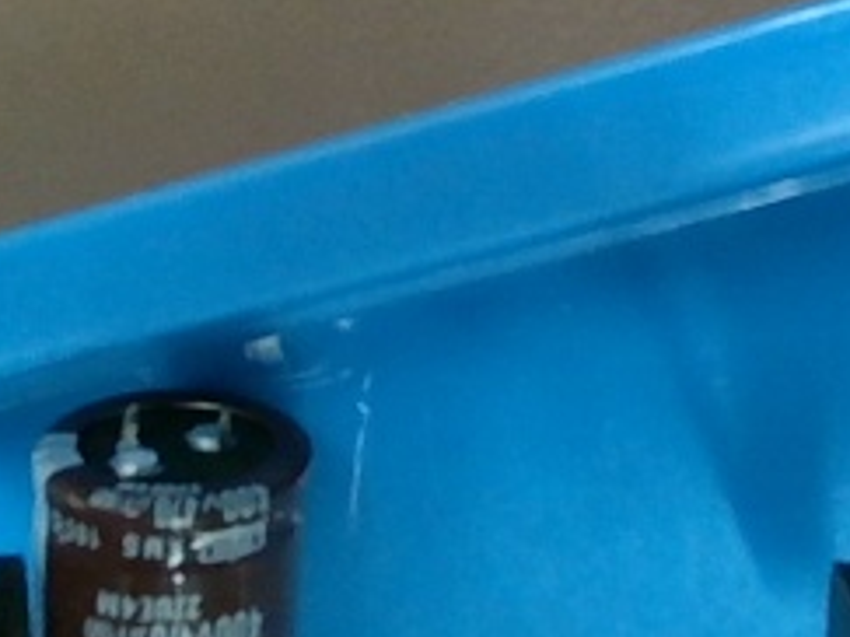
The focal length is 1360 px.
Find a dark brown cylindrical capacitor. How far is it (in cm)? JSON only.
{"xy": [166, 491], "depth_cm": 13.8}
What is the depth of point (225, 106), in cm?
15.8
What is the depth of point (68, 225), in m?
0.129
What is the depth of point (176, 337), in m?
0.132
